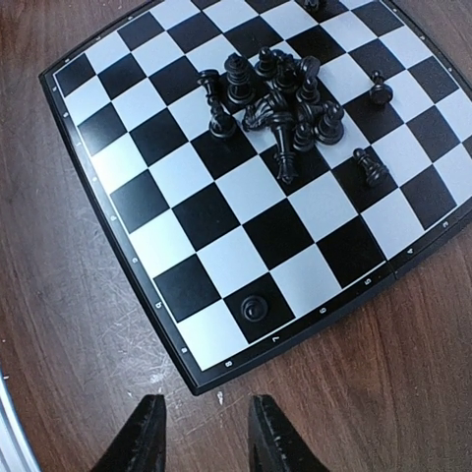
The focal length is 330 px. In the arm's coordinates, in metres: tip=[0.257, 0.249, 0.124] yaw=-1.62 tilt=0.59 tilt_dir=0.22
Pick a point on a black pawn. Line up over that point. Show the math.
Black pawn: pixel (381, 93)
Spot straight below the gripper: (236, 351)
Error right in the image ≈ 0.100 m
Error up in the image ≈ 0.151 m
Image right, in the arm's axes = (cos(yaw), sin(yaw)) = (cos(-1.62), sin(-1.62)) = (-0.049, -0.999)
Image up, in the arm's axes = (-sin(yaw), cos(yaw)) = (0.999, -0.049)
Move = error right * image right + error up * image up = 0.100 * (-0.049, -0.999) + 0.151 * (0.999, -0.049) = (0.146, -0.107) m
New position = tip + move = (0.257, 0.249) + (0.146, -0.107) = (0.403, 0.142) m
Length of the move = sqrt(0.146^2 + (-0.107)^2) = 0.181 m
Lined up already (within 0.02 m)? 0.181 >= 0.02, so no
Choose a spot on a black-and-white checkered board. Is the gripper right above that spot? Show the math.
Black-and-white checkered board: pixel (210, 233)
Spot straight below the gripper: (236, 351)
Error right in the image ≈ -0.013 m
Error up in the image ≈ 0.070 m
Image right, in the arm's axes = (cos(yaw), sin(yaw)) = (cos(-1.62), sin(-1.62)) = (-0.049, -0.999)
Image up, in the arm's axes = (-sin(yaw), cos(yaw)) = (0.999, -0.049)
Move = error right * image right + error up * image up = -0.013 * (-0.049, -0.999) + 0.070 * (0.999, -0.049) = (0.071, 0.010) m
New position = tip + move = (0.257, 0.249) + (0.071, 0.010) = (0.328, 0.259) m
Length of the move = sqrt(0.071^2 + 0.010^2) = 0.072 m
Lined up (within 0.02 m)? 0.072 >= 0.02, so no
